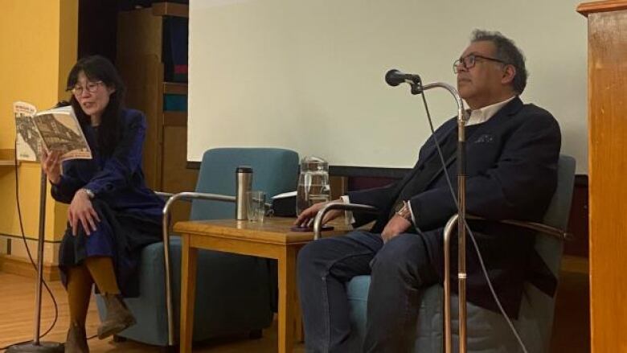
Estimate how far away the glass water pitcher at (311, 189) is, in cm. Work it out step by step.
Edge pixels: (322, 159), (297, 216)
True size across the view ~ 23.3 cm
Size in the image = sqrt((322 - 297)**2 + (216 - 159)**2) = 62 px
Focal length ~ 820 px
Distance from the camera = focal length * true size / size in the image = 820 * 23.3 / 62 = 308.2 cm
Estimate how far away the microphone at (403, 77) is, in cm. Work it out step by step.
Edge pixels: (384, 77), (420, 77)
True size across the view ~ 9.2 cm
Size in the image = 420 - 384 = 36 px
Distance from the camera = focal length * true size / size in the image = 820 * 9.2 / 36 = 209.6 cm
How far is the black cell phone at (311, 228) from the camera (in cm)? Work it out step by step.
Edge pixels: (290, 229), (334, 228)
True size across the view ~ 14.5 cm
Size in the image = sqrt((334 - 290)**2 + (229 - 228)**2) = 44 px
Distance from the camera = focal length * true size / size in the image = 820 * 14.5 / 44 = 270.2 cm
